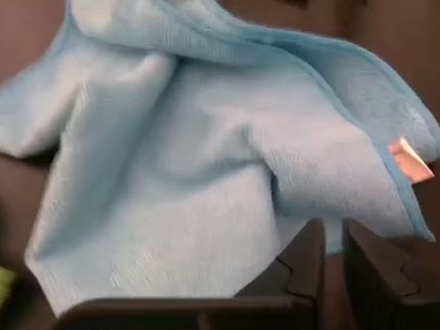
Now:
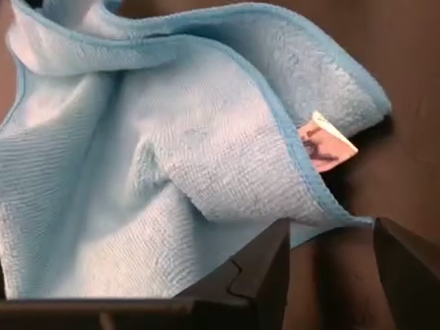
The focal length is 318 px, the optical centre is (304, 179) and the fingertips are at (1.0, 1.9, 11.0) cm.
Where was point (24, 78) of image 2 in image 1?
[66, 35]
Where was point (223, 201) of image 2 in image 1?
[317, 189]
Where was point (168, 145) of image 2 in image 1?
[268, 131]
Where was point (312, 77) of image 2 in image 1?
[385, 114]
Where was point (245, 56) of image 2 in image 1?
[327, 81]
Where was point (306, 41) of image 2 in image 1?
[386, 85]
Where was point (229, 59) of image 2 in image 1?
[312, 79]
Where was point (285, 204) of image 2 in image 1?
[375, 202]
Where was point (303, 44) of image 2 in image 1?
[381, 86]
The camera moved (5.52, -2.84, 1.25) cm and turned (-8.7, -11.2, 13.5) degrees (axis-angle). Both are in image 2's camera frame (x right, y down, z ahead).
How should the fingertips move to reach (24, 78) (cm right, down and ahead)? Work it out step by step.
Match in image 1: (66, 35)
Lens distortion: small
Corrected for the turn = (66, 35) rotated by (8.7, 11.2, -13.5) degrees = (110, 47)
Disparity in x = 110 - 24 = 86 px
Pixels from centre = 110 - 304 = -194 px
Depth = (focal length * move right - pixels from centre * move ahead) / disparity = (318 * 5.52 - (-194) * 1.25) / 86 = (1755.36 - (-242.5)) / 86 = 1997.86 / 86 = 23.2 cm
Right of the camera ≈ -20.7 cm
Down from the camera ≈ -7.5 cm
From the fingertips = (right, down, depth) - fingertips = (-20.7, -7.5, 23.2) - (1.0, 1.9, 11.0) = (-21.7, -9.4, 12.2) cm
If I closed now, would that point be between the fingertips? no
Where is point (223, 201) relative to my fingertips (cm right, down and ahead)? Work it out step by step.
Match in image 1: (317, 189)
Lens distortion: small
Corrected for the turn = (317, 189) rotated by (8.7, 11.2, -13.5) degrees = (377, 129)
Disparity in x = 377 - 223 = 154 px
Pixels from centre = 377 - 304 = 73 px
Depth = (focal length * move right - pixels from centre * move ahead) / disparity = (318 * 5.52 - 73 * 1.25) / 154 = (1755.36 - 91.25) / 154 = 1664.11 / 154 = 10.8 cm
Right of the camera = (x - centre x) * depth / focal length = (223 - 304) * 10.8 / 318 = -2.8 cm
Down from the camera = (y - centre y) * depth / focal length = (201 - 179) * 10.8 / 318 = 0.7 cm
From the fingertips = (right, down, depth) - fingertips = (-2.8, 0.7, 10.8) - (1.0, 1.9, 11.0) = (-3.8, -1.2, -0.2) cm
If I closed now, would that point be between the fingertips? maybe
